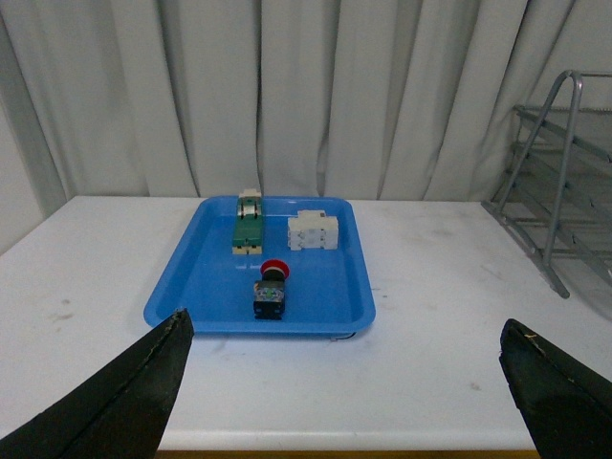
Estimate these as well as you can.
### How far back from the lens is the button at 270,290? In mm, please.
roughly 467 mm

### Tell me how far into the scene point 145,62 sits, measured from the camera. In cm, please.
roughly 59.3 cm

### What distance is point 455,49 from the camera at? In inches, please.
roughly 23.3 in

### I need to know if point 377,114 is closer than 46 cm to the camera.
no

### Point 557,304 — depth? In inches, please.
roughly 19.6 in

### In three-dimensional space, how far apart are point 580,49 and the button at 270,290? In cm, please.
roughly 59.6 cm

